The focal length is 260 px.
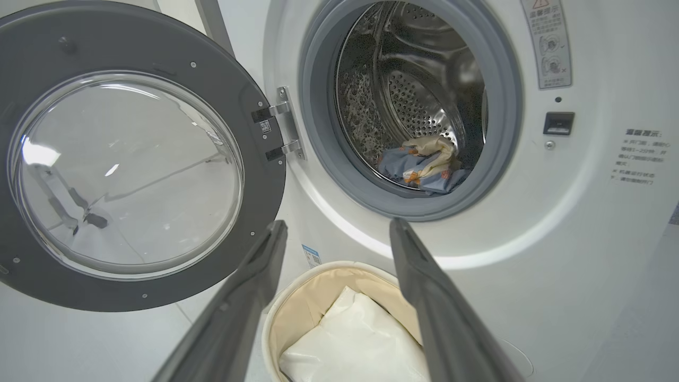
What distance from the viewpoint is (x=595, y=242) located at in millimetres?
255

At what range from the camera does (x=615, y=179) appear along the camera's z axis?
0.730ft

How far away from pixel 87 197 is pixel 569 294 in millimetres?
649

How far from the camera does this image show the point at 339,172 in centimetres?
50.4

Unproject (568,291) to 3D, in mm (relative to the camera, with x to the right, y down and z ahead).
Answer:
(276, 120, 298)

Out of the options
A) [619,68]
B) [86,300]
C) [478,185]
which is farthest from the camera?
[86,300]

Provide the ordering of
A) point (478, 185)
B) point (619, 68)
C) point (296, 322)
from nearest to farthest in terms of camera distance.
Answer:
1. point (619, 68)
2. point (478, 185)
3. point (296, 322)

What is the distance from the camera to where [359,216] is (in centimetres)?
52.5

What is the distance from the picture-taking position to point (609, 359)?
0.300 metres

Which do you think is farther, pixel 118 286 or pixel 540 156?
pixel 118 286

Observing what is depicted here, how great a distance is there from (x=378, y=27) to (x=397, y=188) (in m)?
0.400

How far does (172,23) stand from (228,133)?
0.171 metres

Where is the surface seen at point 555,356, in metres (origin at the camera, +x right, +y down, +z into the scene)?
(0.310, 0.236, 0.351)

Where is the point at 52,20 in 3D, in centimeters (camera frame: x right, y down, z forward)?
(-34.2, -20.4, 28.8)

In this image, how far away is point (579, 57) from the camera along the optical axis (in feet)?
0.700

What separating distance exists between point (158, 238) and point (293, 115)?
0.319m

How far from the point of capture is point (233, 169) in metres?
0.468

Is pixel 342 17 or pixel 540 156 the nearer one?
pixel 540 156

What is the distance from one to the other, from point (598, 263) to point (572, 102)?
17.2cm

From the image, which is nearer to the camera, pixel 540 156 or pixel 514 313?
pixel 540 156

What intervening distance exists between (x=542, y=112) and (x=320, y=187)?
0.399 metres

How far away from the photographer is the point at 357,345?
489 mm

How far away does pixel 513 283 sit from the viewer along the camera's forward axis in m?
0.340
